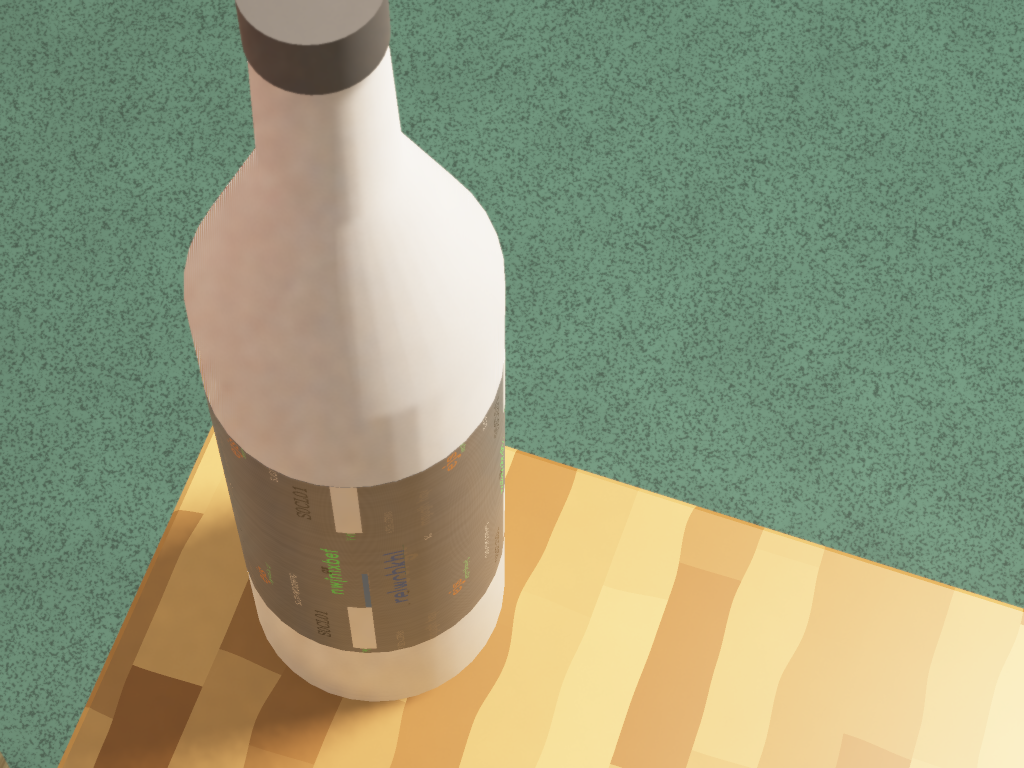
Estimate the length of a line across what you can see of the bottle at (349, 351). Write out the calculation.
Real size ≈ 7.5 cm
Edges: (195, 351), (504, 351)
Size in pixels = 504 − 195 = 309 px
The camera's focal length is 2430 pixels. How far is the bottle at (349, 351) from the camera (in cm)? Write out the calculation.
Depth = focal length × real size / size in pixels = 2430 × 7.5 / 309 = 59.0 cm
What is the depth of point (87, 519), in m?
1.48
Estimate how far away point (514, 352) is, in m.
1.53
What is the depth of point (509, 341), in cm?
153.6
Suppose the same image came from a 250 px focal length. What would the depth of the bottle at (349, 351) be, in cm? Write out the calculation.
Depth = focal length × real size / size in pixels = 250 × 7.5 / 309 = 6.1 cm
